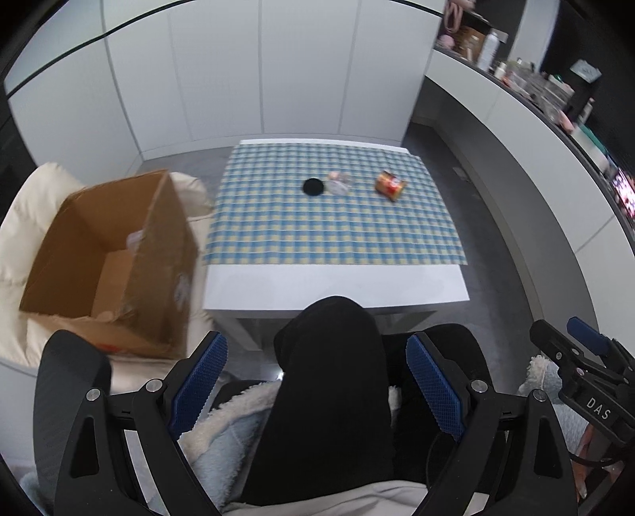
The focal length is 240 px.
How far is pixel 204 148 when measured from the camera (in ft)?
4.315

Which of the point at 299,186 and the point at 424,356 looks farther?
the point at 299,186

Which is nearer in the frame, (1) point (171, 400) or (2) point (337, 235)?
(1) point (171, 400)

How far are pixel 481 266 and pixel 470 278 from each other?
133 mm

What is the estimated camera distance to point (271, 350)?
81.2 cm

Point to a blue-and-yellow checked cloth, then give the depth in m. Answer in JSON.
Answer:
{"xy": [333, 222], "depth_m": 0.518}

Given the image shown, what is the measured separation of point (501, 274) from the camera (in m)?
1.055

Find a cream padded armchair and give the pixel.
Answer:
(24, 222)

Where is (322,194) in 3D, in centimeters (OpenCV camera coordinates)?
(1.5, -17.6, 55.6)

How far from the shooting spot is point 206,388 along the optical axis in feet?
0.284

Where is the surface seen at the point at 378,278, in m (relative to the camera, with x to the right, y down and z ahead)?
(0.119, 0.016, 0.461)

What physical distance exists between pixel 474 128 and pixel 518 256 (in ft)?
3.195

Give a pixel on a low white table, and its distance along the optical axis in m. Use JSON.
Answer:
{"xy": [333, 284], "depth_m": 0.448}

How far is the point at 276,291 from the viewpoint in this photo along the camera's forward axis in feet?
1.414

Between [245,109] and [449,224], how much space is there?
1226mm

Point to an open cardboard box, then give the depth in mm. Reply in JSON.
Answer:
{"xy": [118, 261], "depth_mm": 459}

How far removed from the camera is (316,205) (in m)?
0.538

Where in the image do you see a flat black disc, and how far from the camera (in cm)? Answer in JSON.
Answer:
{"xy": [313, 186], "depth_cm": 55.7}

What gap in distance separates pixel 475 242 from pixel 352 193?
0.972 metres

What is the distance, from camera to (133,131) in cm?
104.7

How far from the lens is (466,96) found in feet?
2.307

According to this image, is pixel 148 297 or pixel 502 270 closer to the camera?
pixel 148 297
